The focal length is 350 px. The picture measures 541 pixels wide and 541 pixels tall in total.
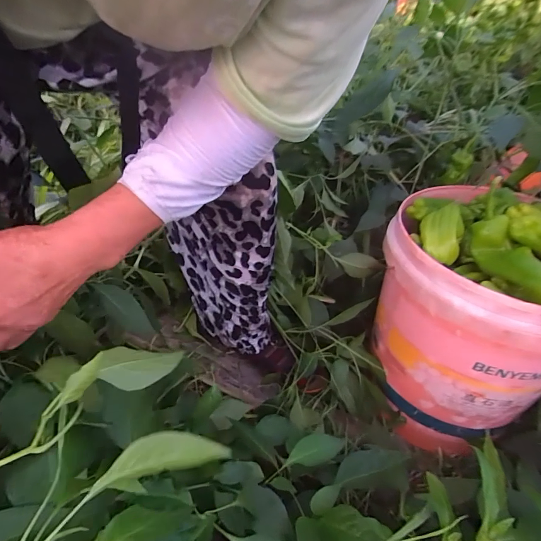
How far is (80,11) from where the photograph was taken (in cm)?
31.7

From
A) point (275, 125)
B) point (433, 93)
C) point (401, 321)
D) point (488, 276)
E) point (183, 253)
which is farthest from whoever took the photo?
point (433, 93)

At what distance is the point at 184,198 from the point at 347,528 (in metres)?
0.343

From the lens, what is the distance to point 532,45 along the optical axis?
1150 millimetres

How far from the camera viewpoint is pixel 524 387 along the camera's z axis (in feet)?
1.494

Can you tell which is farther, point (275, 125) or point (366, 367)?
point (366, 367)

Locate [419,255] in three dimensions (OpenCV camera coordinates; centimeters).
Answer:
(18.6, -1.8, 44.1)

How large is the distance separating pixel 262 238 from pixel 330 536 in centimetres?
34.3

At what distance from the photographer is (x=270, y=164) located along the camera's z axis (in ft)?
1.304

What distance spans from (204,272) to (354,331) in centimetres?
32.9

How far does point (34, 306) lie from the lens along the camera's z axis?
0.276 metres

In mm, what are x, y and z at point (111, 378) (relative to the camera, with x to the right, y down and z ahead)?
(-112, 76, 250)

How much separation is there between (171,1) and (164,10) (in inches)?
0.42

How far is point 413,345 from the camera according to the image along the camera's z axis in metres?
0.511

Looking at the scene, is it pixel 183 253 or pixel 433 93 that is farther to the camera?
pixel 433 93

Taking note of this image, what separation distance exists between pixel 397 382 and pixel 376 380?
0.189 ft

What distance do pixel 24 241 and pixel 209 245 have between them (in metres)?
0.275

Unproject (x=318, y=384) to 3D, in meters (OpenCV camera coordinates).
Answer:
(0.086, 0.205, 0.633)

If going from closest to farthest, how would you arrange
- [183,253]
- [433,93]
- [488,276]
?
[488,276], [183,253], [433,93]

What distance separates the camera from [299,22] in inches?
9.00

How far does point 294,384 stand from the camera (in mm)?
617

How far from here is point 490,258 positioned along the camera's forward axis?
1.441 ft

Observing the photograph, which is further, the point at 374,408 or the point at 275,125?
the point at 374,408
